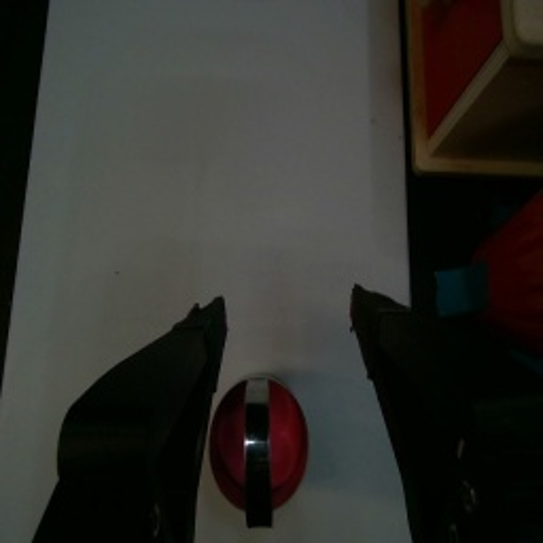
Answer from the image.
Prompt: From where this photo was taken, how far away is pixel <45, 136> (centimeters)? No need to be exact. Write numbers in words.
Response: twenty-two centimetres

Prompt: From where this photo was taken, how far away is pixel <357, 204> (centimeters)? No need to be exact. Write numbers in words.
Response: twenty-two centimetres

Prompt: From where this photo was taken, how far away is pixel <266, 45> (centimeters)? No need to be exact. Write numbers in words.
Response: twenty-three centimetres

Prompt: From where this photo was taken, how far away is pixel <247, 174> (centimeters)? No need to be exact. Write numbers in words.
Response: twenty-two centimetres

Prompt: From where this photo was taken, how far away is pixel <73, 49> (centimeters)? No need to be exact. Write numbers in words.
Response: twenty-three centimetres

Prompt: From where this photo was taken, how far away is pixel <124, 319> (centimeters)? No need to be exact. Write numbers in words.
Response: twenty centimetres

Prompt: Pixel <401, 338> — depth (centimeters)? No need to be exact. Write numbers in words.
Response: ten centimetres

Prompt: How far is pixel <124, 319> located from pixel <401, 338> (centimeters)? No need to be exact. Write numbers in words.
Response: seventeen centimetres

